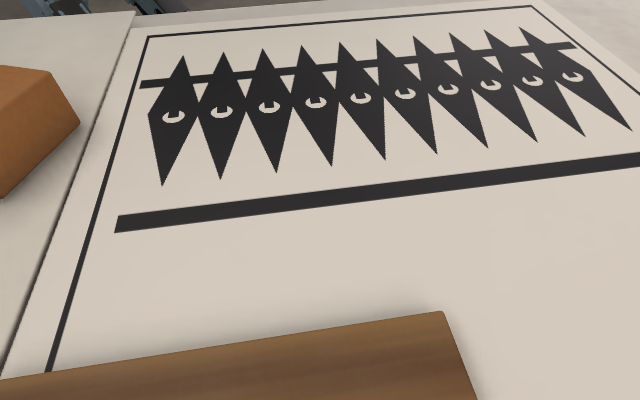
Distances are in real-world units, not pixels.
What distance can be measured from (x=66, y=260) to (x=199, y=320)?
0.322 feet

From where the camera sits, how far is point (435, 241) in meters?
0.237

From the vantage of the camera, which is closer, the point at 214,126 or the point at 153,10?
the point at 214,126

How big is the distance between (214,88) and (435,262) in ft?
0.832

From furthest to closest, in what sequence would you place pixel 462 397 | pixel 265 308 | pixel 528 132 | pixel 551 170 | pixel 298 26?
pixel 298 26 → pixel 528 132 → pixel 551 170 → pixel 265 308 → pixel 462 397

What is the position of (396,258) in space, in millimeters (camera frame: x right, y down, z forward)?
(47, 36, 229)

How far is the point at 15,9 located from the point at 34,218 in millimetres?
2868

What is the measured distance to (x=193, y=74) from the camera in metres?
0.367

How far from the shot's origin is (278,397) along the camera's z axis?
0.549ft

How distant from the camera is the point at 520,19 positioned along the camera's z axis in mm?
437

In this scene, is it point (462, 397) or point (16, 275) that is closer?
point (462, 397)

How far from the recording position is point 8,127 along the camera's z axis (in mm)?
257

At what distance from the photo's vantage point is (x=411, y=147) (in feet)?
0.968

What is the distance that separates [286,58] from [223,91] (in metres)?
0.080

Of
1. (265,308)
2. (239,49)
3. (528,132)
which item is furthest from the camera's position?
(239,49)

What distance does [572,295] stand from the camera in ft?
0.697

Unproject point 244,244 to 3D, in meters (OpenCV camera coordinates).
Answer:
(-0.048, 0.028, 0.237)

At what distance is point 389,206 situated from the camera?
0.841 feet

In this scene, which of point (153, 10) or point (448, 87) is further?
point (153, 10)

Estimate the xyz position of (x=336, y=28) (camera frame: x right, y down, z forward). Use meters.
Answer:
(0.019, -0.196, 0.427)

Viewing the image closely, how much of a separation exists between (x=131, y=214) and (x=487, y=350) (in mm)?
233

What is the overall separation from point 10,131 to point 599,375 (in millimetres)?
385

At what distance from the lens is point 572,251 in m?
0.231
